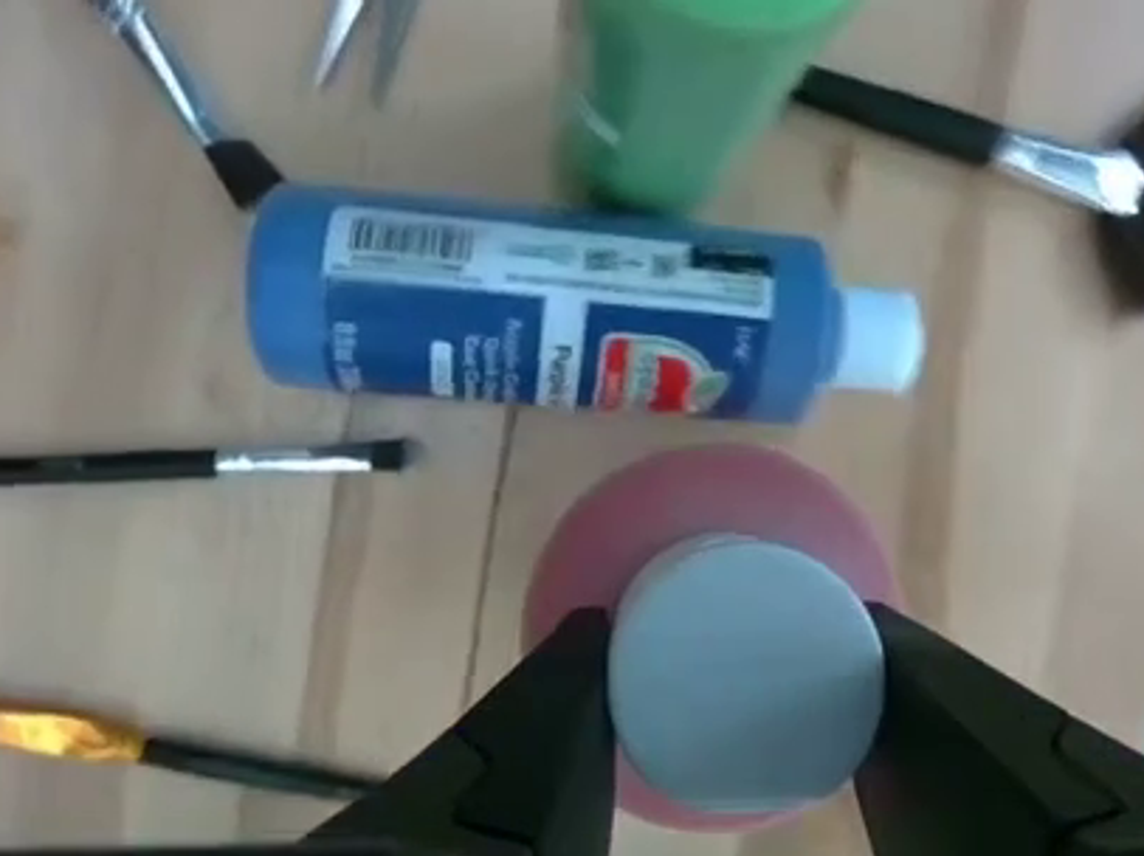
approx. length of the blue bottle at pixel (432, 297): 16.3 centimeters
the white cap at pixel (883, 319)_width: 2.2 centimeters
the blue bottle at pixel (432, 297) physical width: 4.5 centimeters
